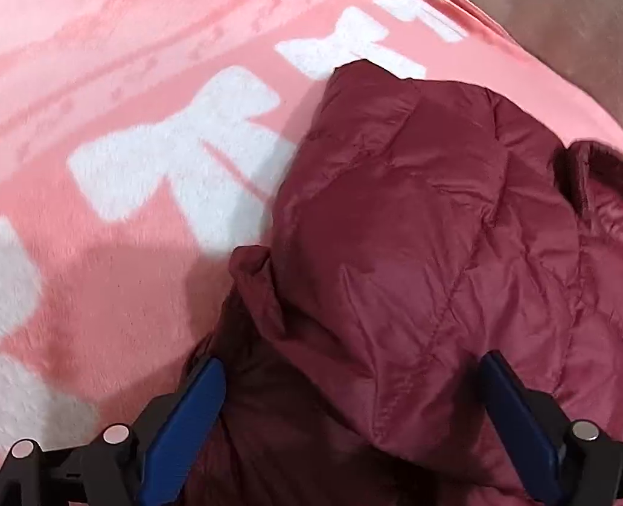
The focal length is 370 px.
Operator: When you look at this picture and think about how far things are from the camera, which would you say is nearer, the jacket at column 442, row 249 or the pink blanket at column 47, row 102? Reply in plain English.
Robot: It's the jacket.
Operator: When you look at this picture and think about how far things are from the camera, which would you say is nearer, pixel column 405, row 423 or pixel column 233, row 11? Reply in plain English.
Robot: It's pixel column 405, row 423.
Operator: When you look at this picture and think about how far things are from the camera, which would you say is nearer, pixel column 568, row 134 or pixel column 187, row 387? Reply in plain English.
Robot: It's pixel column 187, row 387.
Operator: When you look at this picture and think about how far things are from the camera, which would you say is nearer, pixel column 428, row 459 or pixel column 290, row 134? Reply in plain English.
Robot: It's pixel column 428, row 459.
Operator: I'd like the distance from the camera to pixel column 300, row 488. Reply in plain English.
Robot: Looks like 9.5 cm.
Operator: Length of the straight line joining pixel column 187, row 387 and the jacket at column 442, row 249? Reply in plain English.
Robot: Just about 9.3 cm.
Operator: Find the distance between the pink blanket at column 47, row 102 and pixel column 428, row 459. Reply in plain English.
Robot: Best guess: 22.9 cm.
